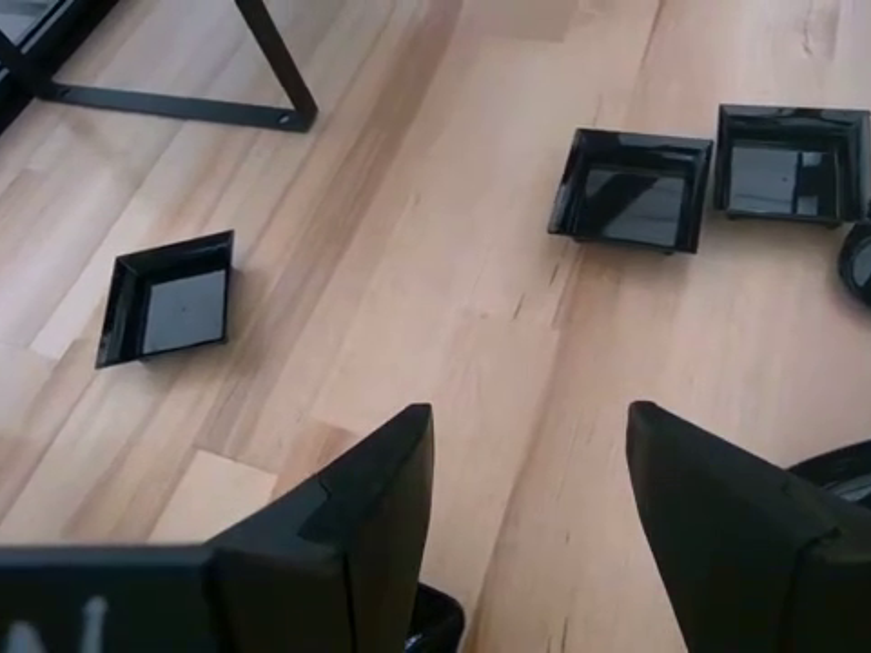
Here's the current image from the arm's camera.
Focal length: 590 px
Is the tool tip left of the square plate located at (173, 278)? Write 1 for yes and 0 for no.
0
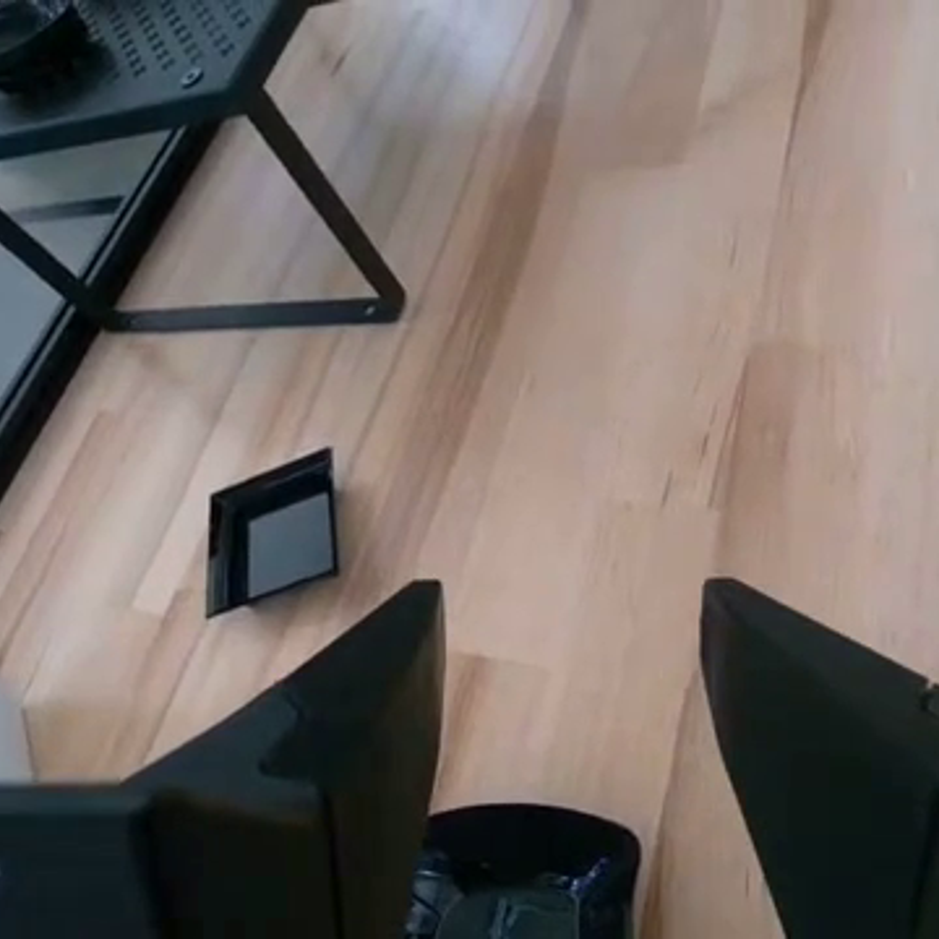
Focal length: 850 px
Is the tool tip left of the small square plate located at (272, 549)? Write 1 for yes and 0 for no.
0
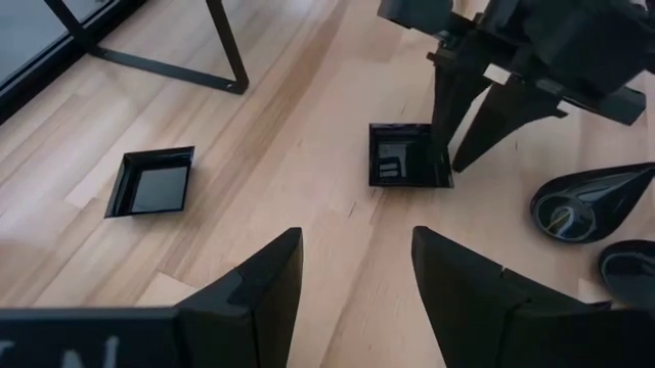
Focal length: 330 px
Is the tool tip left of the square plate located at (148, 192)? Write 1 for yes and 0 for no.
0
